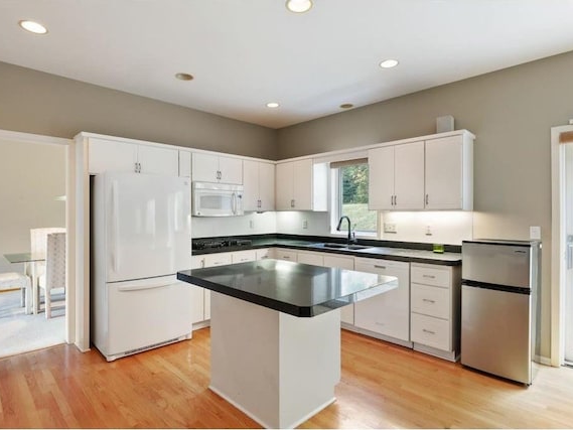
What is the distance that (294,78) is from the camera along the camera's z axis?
3.33 metres

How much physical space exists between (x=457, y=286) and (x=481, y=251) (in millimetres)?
459

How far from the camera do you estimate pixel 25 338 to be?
11.1 ft

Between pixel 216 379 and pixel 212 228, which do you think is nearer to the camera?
pixel 216 379

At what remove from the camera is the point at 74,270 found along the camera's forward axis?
3.28 metres

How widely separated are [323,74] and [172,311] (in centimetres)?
283

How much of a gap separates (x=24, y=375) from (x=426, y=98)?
4.66 m

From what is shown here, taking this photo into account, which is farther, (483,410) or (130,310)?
(130,310)

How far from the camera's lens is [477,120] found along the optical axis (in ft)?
10.9

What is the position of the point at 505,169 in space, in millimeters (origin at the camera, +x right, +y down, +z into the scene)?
(2059, -428, 3153)

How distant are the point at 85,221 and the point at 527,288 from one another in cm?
388

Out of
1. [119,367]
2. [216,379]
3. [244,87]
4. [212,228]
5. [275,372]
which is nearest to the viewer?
[275,372]

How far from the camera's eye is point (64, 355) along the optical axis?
303cm

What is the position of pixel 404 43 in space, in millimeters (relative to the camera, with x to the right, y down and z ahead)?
(943, -1374, 2656)

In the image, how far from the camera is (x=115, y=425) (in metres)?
2.03

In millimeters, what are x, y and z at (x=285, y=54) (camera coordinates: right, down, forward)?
(-11, -1384, 2831)

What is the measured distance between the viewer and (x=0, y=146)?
5.30m

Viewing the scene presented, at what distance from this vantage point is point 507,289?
267 cm

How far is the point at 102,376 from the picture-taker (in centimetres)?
266

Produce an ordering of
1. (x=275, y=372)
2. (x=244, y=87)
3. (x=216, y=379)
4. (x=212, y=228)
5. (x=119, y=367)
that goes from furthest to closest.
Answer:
1. (x=212, y=228)
2. (x=244, y=87)
3. (x=119, y=367)
4. (x=216, y=379)
5. (x=275, y=372)

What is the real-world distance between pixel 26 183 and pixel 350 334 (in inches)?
232

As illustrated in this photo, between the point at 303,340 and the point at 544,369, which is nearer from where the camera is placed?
the point at 303,340

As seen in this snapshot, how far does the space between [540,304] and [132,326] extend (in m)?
3.72
